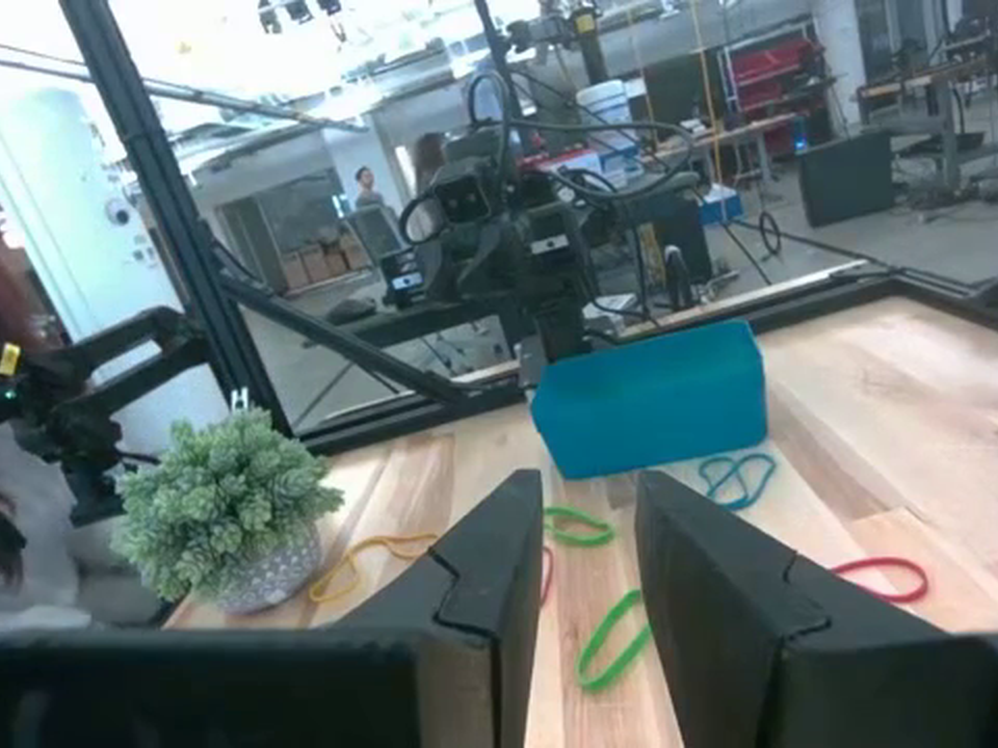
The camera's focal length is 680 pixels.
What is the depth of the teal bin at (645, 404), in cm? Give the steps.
Actual span ≈ 17.3 cm
Edge pixels: (539, 428), (764, 377)
Span in the image = √((764 - 539)² + (428 - 377)²) = 231 px
Distance from the camera = focal length · actual span / span in the image = 680 · 17.3 / 231 = 50.9 cm
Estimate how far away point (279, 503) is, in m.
0.467
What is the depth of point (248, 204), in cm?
389.4
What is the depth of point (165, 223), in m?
0.704
